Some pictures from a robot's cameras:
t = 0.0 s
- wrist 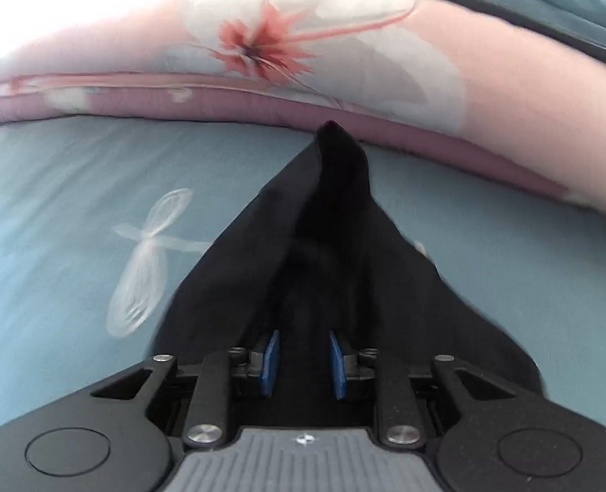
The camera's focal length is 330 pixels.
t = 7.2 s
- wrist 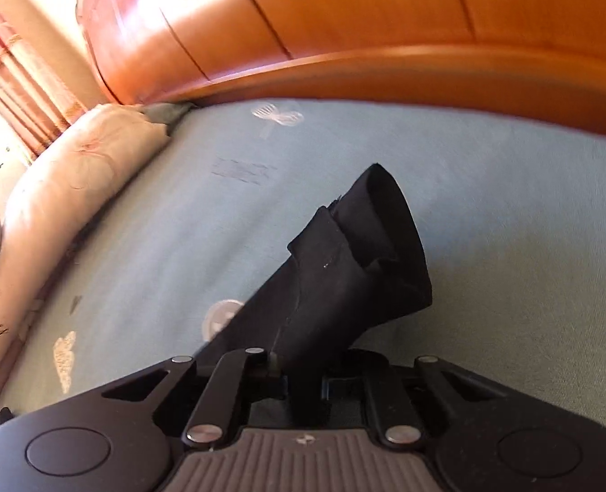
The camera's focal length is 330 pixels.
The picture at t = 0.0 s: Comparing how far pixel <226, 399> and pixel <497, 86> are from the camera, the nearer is pixel <226, 399>.
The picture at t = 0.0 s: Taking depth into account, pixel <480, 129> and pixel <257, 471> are 9.2 in apart.
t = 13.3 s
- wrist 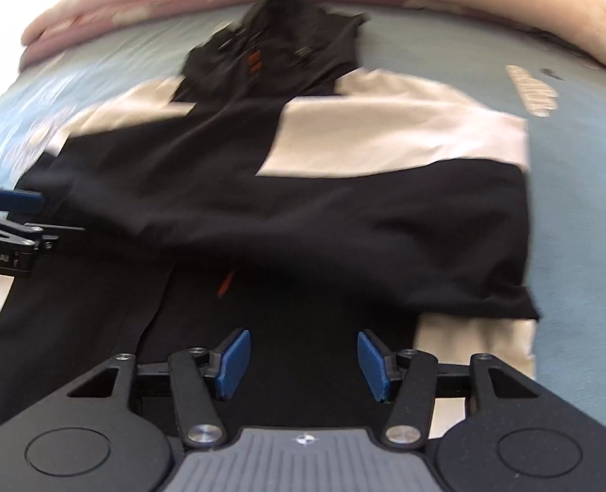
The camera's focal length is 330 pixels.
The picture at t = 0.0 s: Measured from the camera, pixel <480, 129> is 7.9 in away.
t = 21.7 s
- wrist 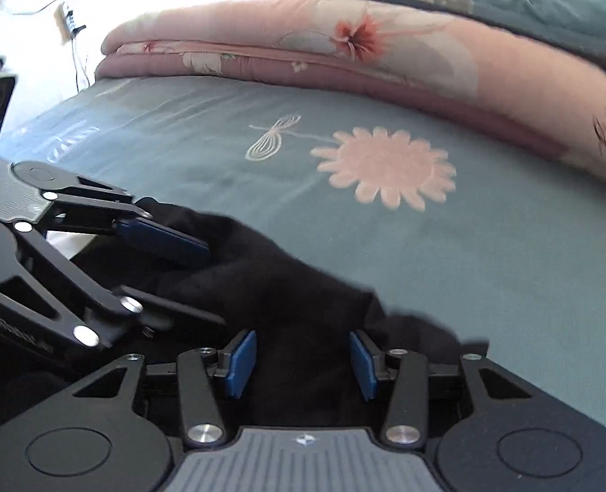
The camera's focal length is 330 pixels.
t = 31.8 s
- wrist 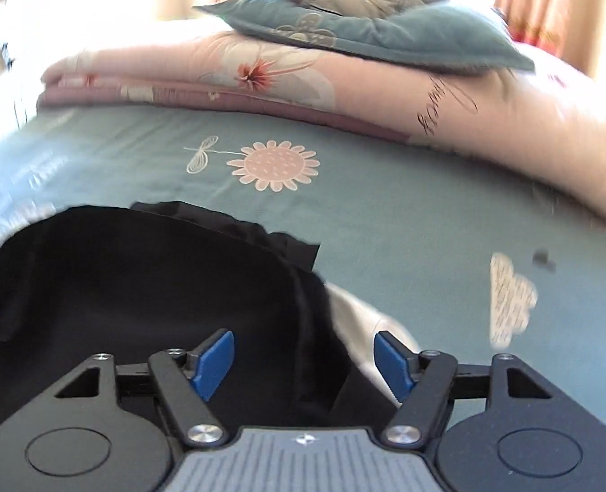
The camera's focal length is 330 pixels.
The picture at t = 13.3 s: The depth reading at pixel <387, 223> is 8.7 in.
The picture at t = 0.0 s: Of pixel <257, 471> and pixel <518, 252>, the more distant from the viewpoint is pixel <518, 252>.
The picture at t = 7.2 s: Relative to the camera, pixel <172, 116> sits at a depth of 27.2 in.
